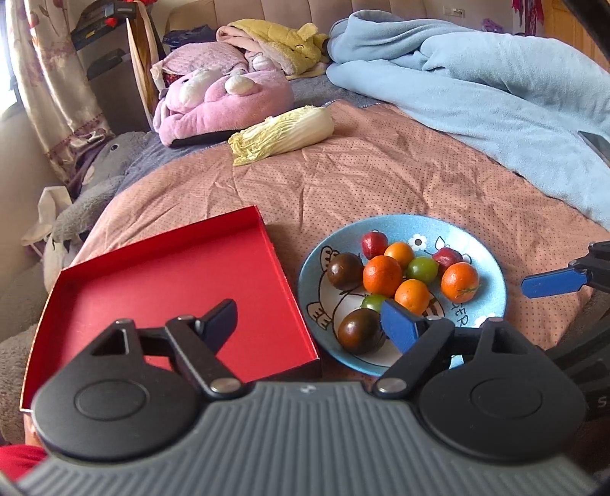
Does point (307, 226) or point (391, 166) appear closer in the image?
point (307, 226)

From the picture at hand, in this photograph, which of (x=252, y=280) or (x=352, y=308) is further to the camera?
(x=252, y=280)

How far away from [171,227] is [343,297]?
0.960 feet

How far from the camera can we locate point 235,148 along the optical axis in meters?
0.53

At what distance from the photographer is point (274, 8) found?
1431 mm

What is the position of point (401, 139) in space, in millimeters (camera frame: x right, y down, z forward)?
(177, -183, 506)

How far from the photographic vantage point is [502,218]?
1.012 feet

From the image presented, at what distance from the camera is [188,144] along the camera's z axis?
635 millimetres

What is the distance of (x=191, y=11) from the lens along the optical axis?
51.77 inches

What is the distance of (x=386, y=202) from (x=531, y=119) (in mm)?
336

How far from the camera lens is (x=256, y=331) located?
256 mm

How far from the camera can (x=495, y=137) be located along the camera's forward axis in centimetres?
38.0

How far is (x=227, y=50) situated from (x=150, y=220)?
3.545 feet

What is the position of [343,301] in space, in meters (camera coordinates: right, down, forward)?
(0.034, 0.067, 0.279)

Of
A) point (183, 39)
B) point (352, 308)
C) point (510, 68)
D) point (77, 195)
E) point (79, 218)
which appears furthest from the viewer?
point (183, 39)

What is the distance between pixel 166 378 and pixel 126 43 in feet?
6.33

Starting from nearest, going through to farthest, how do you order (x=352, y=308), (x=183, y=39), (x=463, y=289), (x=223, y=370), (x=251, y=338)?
(x=223, y=370)
(x=463, y=289)
(x=251, y=338)
(x=352, y=308)
(x=183, y=39)

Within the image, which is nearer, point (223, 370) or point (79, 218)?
point (223, 370)

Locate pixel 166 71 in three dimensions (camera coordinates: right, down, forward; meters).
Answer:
(-0.656, -0.748, 1.021)

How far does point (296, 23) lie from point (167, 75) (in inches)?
39.74

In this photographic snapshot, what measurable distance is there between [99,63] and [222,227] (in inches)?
66.50

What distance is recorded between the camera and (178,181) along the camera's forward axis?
1.681 ft

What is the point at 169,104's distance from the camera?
65.1 cm
